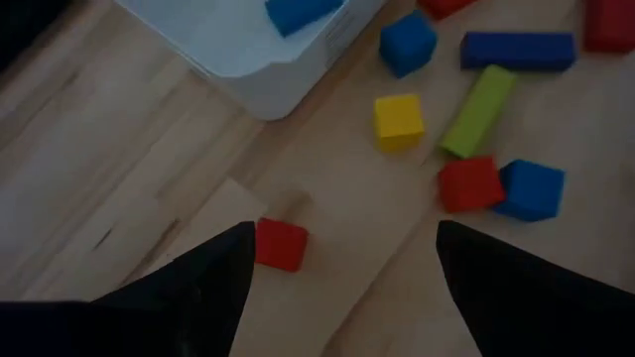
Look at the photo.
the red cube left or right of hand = left
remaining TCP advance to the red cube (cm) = 8.3
